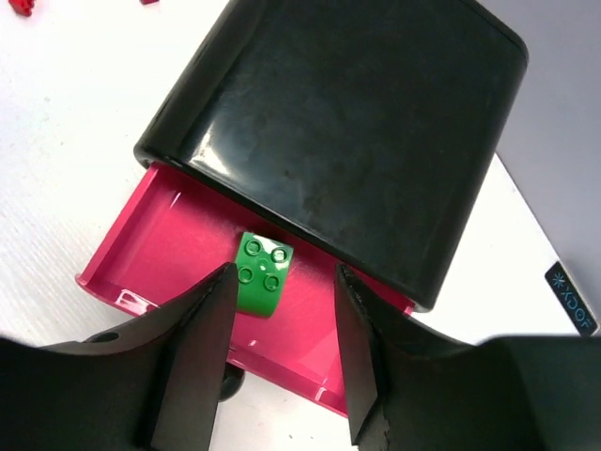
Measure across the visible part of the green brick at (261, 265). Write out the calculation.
Actual size: about 4.5 cm
Opposite edges: (248, 312), (269, 239)
Apparent size = sqrt((269 - 248)^2 + (312 - 239)^2) = 76 px
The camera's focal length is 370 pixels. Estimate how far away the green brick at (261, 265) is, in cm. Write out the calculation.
Distance from the camera = focal length * actual size / apparent size = 370 * 4.5 / 76 = 21.9 cm
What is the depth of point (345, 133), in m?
0.199
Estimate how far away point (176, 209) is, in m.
0.218
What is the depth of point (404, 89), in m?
0.212
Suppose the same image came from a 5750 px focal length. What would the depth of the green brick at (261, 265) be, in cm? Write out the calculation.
Distance from the camera = focal length * actual size / apparent size = 5750 * 4.5 / 76 = 340.5 cm
